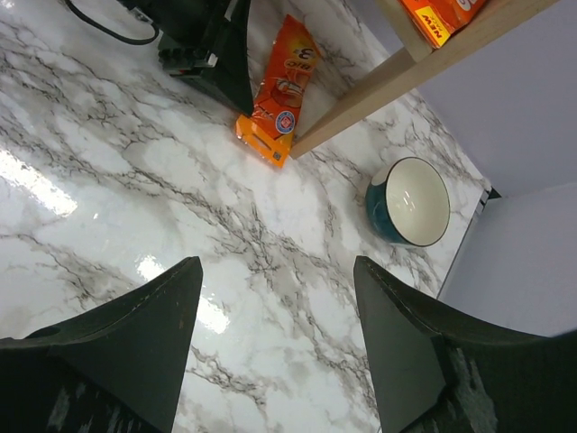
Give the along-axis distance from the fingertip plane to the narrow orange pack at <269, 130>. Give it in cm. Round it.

Approximately 25 cm.

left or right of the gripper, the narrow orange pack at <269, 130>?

For the narrow orange pack at <269, 130>, it's left.

